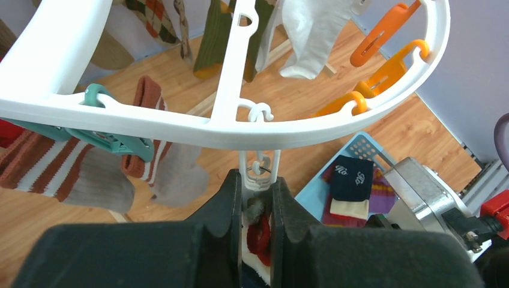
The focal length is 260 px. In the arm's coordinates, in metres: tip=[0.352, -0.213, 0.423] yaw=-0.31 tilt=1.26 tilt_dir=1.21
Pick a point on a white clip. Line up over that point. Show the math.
White clip: pixel (259, 175)
Where the gripper would land: (257, 178)
Gap right in the image ≈ -0.002 m
Gap up in the image ≈ -0.003 m
Image right, in the arm's axes = (cos(yaw), sin(yaw)) = (cos(-0.31), sin(-0.31)) = (0.952, -0.305)
Image up, in the arm's axes = (-sin(yaw), cos(yaw)) = (0.305, 0.952)
Move = gap right * image right + gap up * image up = -0.002 * (0.952, -0.305) + (-0.003) * (0.305, 0.952) = (-0.003, -0.002) m
Target = tip + move = (0.352, -0.213) + (-0.003, -0.002) = (0.349, -0.215) m
Distance to move = sqrt((-0.003)^2 + (-0.002)^2) = 0.004 m
Lined up before moving (within 0.02 m)? 0.004 < 0.02, so yes
